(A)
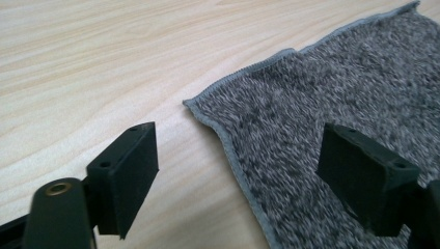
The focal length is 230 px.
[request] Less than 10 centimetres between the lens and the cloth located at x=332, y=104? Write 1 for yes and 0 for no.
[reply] 0
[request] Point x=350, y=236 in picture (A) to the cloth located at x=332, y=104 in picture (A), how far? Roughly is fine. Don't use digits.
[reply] nine centimetres
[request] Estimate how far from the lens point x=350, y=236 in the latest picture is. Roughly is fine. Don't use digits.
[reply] eleven centimetres
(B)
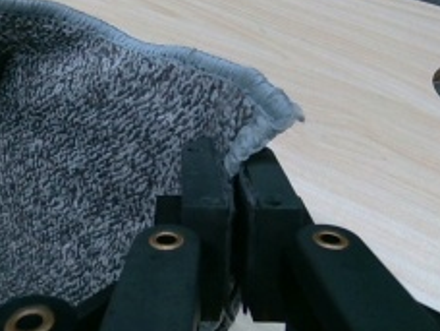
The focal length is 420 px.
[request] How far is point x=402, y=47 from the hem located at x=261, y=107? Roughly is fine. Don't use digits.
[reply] twenty-five centimetres
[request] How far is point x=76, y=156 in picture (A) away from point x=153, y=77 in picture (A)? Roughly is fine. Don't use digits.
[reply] seven centimetres
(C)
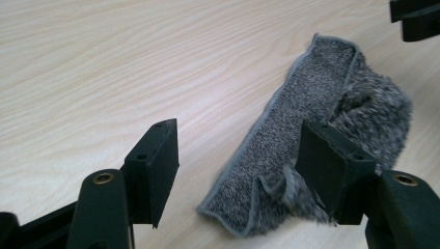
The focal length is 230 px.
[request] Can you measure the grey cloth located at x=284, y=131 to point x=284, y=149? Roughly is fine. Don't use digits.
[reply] two centimetres
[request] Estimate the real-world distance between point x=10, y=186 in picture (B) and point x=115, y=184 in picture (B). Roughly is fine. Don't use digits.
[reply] four centimetres
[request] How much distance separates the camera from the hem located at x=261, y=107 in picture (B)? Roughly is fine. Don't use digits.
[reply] nine centimetres
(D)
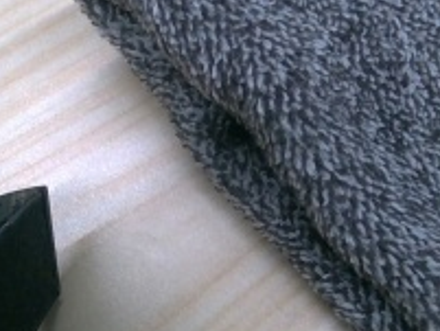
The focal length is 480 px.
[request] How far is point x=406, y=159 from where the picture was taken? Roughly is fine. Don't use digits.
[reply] nine centimetres
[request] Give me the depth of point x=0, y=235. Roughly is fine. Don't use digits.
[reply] seven centimetres
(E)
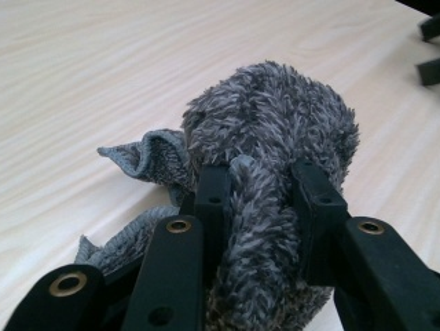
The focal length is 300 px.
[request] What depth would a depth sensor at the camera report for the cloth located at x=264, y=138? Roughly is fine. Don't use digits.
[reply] nine centimetres
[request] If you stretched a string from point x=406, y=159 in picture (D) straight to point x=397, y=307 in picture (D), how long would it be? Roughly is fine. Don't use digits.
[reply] three centimetres
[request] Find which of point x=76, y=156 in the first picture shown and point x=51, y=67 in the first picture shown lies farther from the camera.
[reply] point x=51, y=67 in the first picture shown
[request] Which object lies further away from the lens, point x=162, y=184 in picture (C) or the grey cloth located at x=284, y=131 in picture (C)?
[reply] the grey cloth located at x=284, y=131 in picture (C)
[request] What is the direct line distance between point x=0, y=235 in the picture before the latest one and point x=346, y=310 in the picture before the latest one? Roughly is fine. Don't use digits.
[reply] six centimetres
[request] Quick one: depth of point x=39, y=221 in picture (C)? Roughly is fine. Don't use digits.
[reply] six centimetres
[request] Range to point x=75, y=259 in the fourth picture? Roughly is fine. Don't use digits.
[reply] ten centimetres
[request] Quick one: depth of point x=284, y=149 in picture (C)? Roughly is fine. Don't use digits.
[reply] twenty-one centimetres
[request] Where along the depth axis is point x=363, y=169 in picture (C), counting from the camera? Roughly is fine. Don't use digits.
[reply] seven centimetres
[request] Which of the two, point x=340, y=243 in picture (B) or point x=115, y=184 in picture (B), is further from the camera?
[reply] point x=115, y=184 in picture (B)
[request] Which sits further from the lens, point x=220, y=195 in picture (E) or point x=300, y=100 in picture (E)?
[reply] point x=300, y=100 in picture (E)
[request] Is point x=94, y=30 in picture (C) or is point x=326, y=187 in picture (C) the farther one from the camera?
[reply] point x=94, y=30 in picture (C)
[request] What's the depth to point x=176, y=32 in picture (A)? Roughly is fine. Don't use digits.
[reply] nineteen centimetres
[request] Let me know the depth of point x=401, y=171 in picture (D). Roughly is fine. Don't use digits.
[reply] eight centimetres
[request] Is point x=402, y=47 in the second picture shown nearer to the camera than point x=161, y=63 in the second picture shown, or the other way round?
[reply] point x=161, y=63 in the second picture shown
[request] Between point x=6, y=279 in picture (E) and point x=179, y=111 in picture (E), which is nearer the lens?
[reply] point x=6, y=279 in picture (E)
